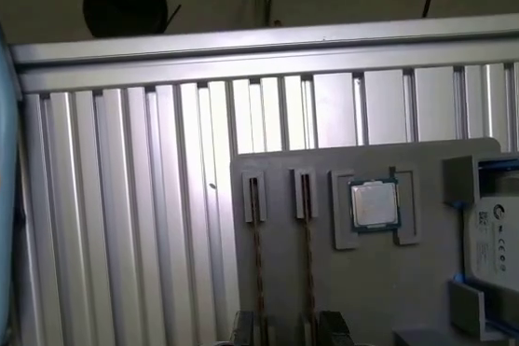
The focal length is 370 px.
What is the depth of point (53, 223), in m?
0.281
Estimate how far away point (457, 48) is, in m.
0.283
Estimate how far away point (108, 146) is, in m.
0.282
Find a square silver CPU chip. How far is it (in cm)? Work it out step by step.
Location: (375, 200)
Edge pixels: (373, 181), (376, 230)
Size in pixels = sqrt((376 - 373)**2 + (230 - 181)**2) = 49 px
Physical size ~ 3.6 cm
Distance from the camera = focal length * physical size / size in pixels = 370 * 3.6 / 49 = 27.2 cm
